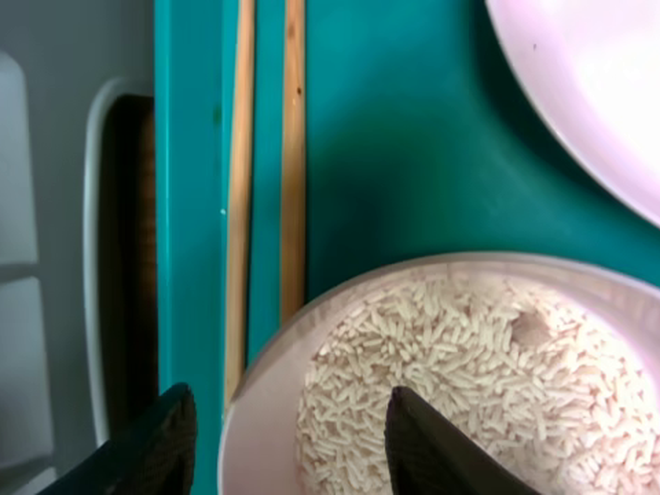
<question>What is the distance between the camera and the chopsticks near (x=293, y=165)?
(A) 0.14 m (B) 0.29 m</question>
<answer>(A)</answer>
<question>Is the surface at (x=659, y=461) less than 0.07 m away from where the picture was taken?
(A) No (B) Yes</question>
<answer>(A)</answer>
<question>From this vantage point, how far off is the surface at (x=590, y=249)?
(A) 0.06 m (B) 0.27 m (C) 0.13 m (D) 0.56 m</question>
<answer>(C)</answer>
